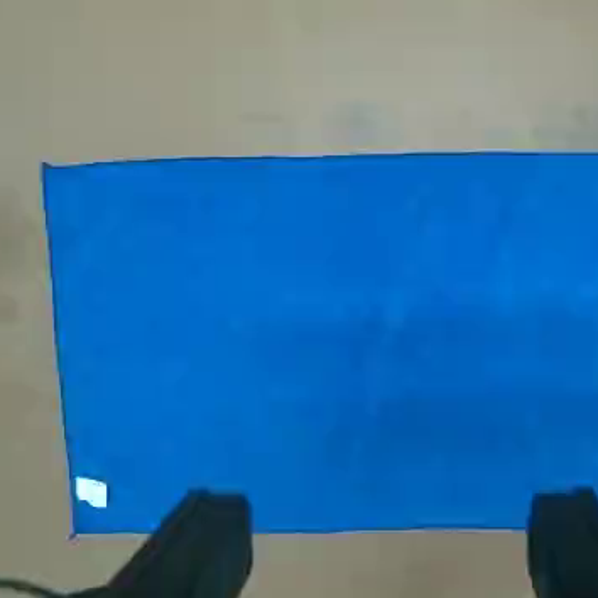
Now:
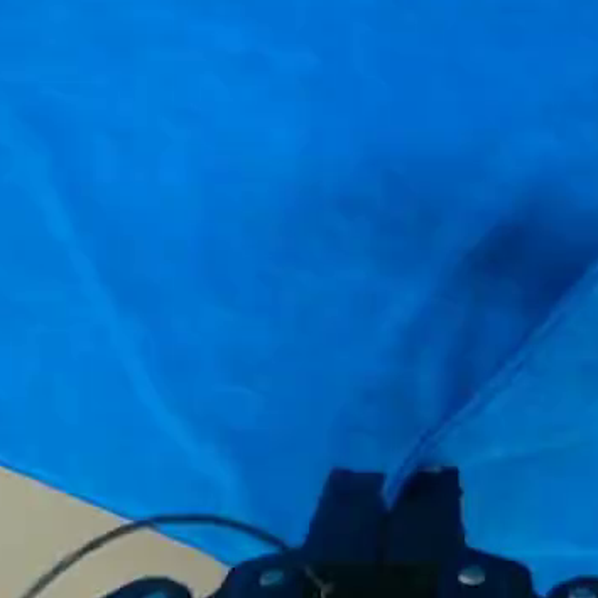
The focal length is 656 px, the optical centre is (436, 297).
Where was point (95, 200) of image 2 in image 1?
[201, 353]
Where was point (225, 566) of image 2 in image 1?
[334, 535]
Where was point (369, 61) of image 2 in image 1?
[320, 234]
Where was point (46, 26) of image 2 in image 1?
[152, 275]
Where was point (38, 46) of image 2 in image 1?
[149, 286]
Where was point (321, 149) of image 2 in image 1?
[311, 283]
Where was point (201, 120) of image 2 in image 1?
[246, 291]
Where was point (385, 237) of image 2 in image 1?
[358, 313]
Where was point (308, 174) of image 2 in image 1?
[309, 297]
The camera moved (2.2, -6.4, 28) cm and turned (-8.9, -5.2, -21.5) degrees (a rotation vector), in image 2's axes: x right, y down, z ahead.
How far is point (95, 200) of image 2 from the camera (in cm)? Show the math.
Same point in image 1: (201, 353)
Lens distortion: small
With the camera's turn undone = (201, 353) rotated by (8.9, 5.2, 21.5) degrees = (278, 176)
Disparity in x = 278 − 95 = 183 px
Pixels from centre = 278 − 436 = -158 px
Depth = (focal length × move right − pixels from centre × move ahead) / disparity = (656 × 2.2 − (-158) × 28) / 183 = (1443.2 − (-4424)) / 183 = 5867.2 / 183 = 32.1 cm
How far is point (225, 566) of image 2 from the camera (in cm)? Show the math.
Same point in image 1: (334, 535)
Lens distortion: small
With the camera's turn undone = (334, 535) rotated by (8.9, 5.2, 21.5) degrees = (338, 385)
Disparity in y = 385 − 566 = -181 px
Pixels from centre = 385 − 297 = 88 px
Depth = (focal length × move down − pixels from centre × move ahead) / disparity = (656 × (-6.4) − 88 × 28) / (-181) = (-4198.4 − 2464) / (-181) = -6662.4 / (-181) = 36.8 cm
